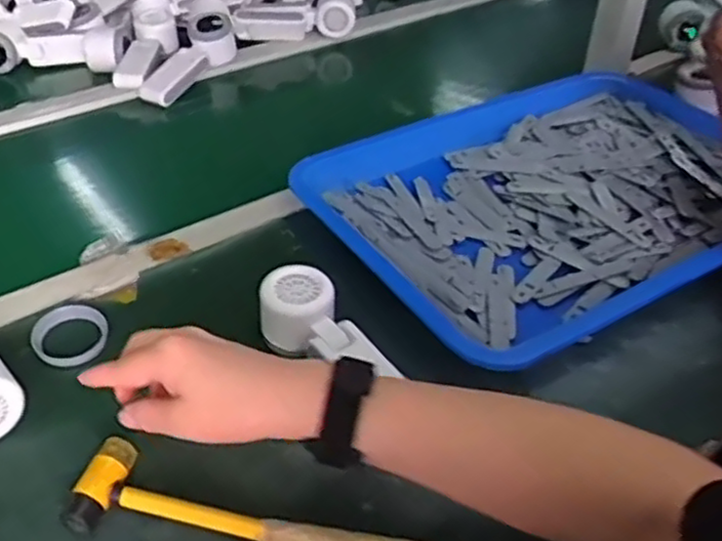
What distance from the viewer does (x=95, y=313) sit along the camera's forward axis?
59.3cm

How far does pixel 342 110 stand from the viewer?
1180 millimetres

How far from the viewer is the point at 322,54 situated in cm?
109.3

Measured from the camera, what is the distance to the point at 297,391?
0.402 meters

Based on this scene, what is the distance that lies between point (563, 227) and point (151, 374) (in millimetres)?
445

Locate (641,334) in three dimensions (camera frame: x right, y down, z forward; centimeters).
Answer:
(22.8, 5.2, 61.0)

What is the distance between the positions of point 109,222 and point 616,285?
693 millimetres

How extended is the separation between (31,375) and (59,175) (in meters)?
0.473

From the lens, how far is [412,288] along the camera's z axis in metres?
0.604

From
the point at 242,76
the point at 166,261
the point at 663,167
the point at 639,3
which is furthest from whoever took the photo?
the point at 242,76

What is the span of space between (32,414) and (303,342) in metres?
0.209

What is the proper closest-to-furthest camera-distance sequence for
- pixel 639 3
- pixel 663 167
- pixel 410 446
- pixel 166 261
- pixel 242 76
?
pixel 410 446, pixel 166 261, pixel 663 167, pixel 639 3, pixel 242 76

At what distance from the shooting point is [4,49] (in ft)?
3.132

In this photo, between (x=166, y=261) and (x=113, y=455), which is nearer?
(x=113, y=455)

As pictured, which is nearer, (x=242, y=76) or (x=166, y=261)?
(x=166, y=261)

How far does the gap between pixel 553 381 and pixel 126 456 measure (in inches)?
12.95

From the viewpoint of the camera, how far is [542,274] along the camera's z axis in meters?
0.661

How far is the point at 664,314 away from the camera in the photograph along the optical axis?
0.611 m

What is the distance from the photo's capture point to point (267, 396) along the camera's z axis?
40.4cm

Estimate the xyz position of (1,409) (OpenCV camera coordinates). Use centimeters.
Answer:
(-25.3, 9.8, 49.6)

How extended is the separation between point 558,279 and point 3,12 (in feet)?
2.842

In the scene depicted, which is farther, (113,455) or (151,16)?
(151,16)

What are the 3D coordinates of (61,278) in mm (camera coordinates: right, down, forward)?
(-267, 7, 631)
